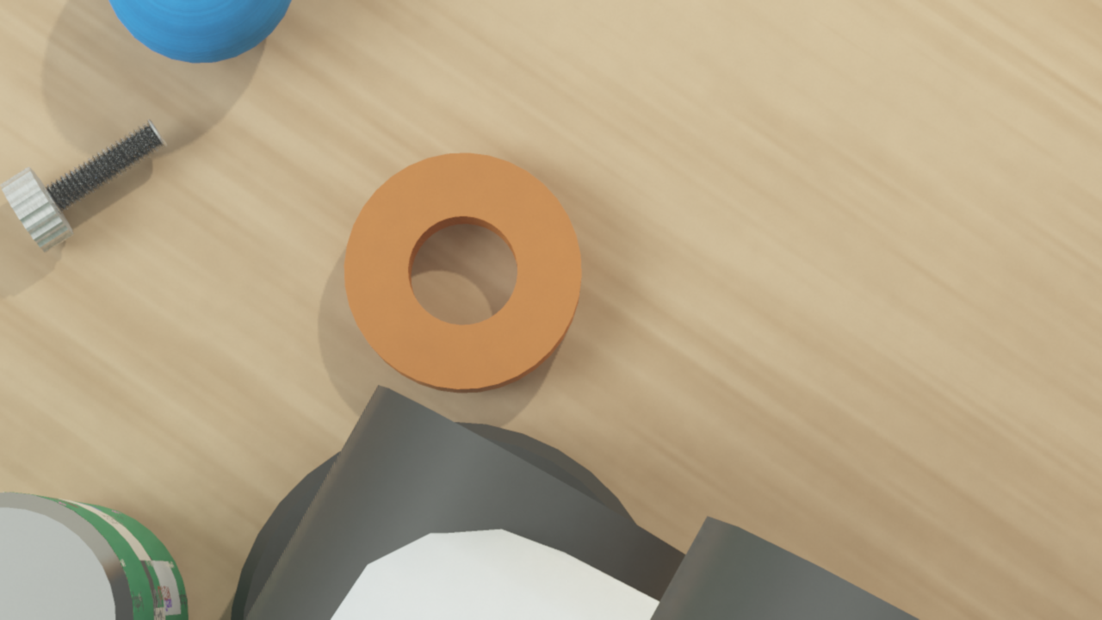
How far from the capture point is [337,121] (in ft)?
2.90

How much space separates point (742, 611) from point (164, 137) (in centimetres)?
45.2

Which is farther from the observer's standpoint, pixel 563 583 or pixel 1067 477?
pixel 1067 477

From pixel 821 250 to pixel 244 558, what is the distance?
194 mm

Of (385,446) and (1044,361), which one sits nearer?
(385,446)

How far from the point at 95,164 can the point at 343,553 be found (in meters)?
0.19

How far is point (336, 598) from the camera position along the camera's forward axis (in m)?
0.73

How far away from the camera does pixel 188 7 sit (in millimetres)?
834

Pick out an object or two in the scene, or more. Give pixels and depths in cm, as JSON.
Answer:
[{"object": "bolt", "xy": [50, 201], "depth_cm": 86.4}]

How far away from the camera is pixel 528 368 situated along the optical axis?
857 millimetres

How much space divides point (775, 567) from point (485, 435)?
0.38 meters

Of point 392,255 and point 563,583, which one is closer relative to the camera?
point 563,583

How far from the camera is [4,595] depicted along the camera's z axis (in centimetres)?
74.8

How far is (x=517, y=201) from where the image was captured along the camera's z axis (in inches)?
33.91

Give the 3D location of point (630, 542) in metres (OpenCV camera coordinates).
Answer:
(0.020, 0.058, 0.732)

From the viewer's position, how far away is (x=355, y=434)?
76.3 cm

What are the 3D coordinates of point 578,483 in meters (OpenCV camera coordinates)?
(0.008, 0.049, 0.838)

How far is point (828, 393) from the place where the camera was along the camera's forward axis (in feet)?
2.87
